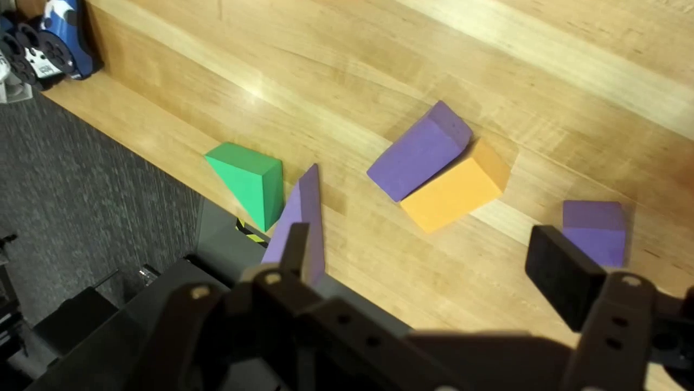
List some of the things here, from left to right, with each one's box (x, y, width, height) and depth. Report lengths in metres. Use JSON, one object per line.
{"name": "blue toy car", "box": [38, 0, 62, 80], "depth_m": 0.409}
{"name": "green block", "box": [205, 143, 79, 88], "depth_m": 0.392}
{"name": "purple block", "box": [367, 101, 105, 101], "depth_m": 0.282}
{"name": "orange block", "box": [400, 139, 111, 94], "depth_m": 0.282}
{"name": "purple block", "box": [563, 200, 63, 67], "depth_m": 0.271}

